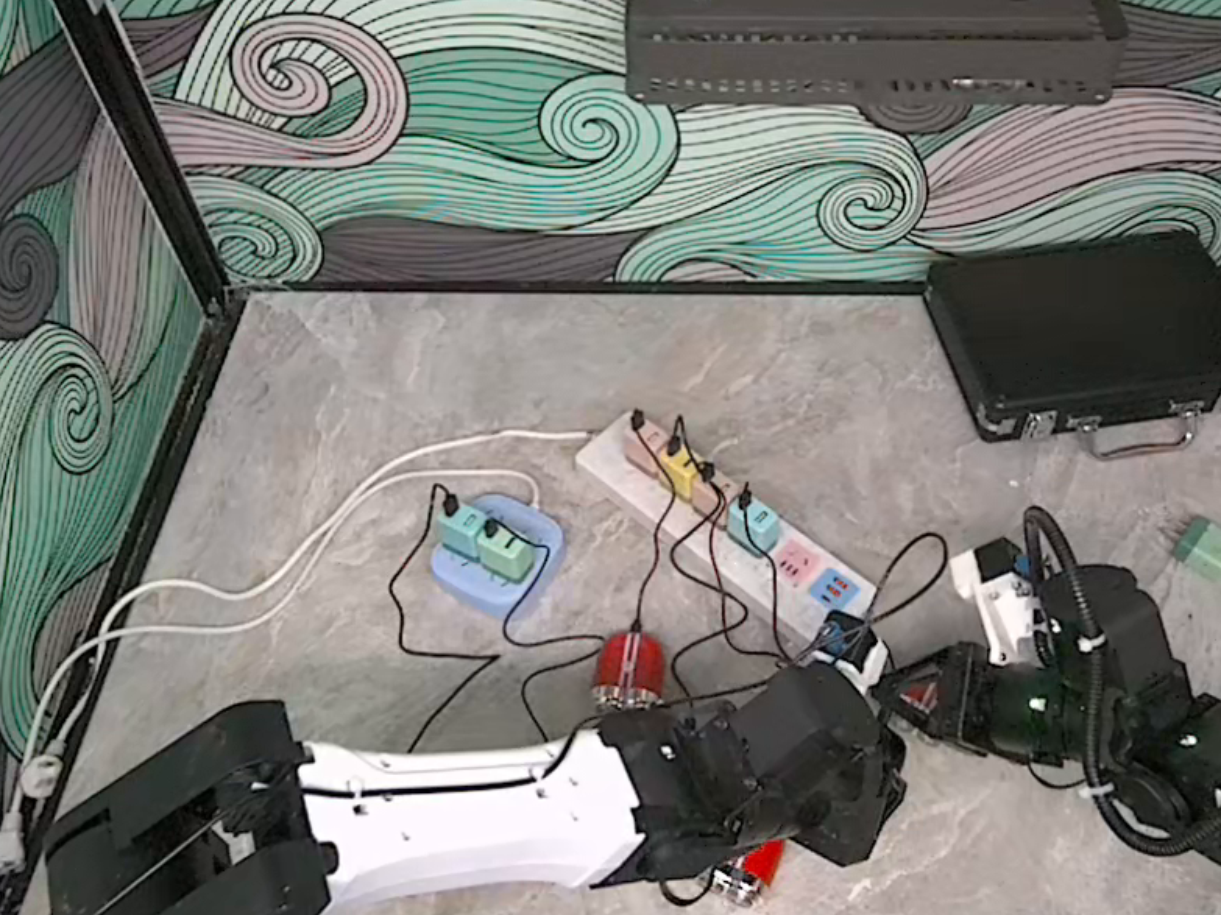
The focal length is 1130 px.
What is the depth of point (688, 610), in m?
0.995
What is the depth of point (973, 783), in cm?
89.1
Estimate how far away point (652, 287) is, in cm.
126.7
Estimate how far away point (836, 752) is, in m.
0.621
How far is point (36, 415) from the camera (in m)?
0.958
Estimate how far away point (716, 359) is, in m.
1.178
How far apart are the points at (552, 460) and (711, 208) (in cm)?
32.2
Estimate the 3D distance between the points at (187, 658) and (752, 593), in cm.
48.4
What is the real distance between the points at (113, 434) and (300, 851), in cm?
77.9
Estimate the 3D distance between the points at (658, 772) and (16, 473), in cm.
65.3
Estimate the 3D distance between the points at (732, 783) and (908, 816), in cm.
31.0
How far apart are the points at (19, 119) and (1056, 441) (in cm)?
96.5
